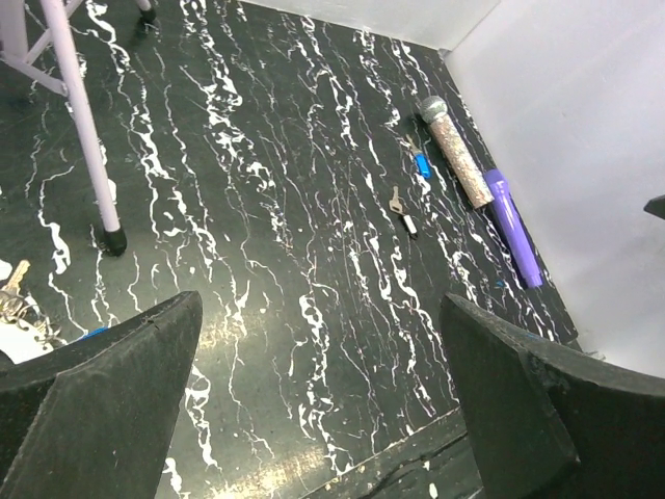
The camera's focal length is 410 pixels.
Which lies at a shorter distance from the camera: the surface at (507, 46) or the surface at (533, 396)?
surface at (533, 396)
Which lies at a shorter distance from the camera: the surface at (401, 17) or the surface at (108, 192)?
surface at (108, 192)
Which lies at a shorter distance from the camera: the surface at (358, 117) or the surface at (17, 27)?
surface at (17, 27)
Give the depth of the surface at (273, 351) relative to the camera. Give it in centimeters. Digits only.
45.4
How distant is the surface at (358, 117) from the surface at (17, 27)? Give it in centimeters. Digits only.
47.3
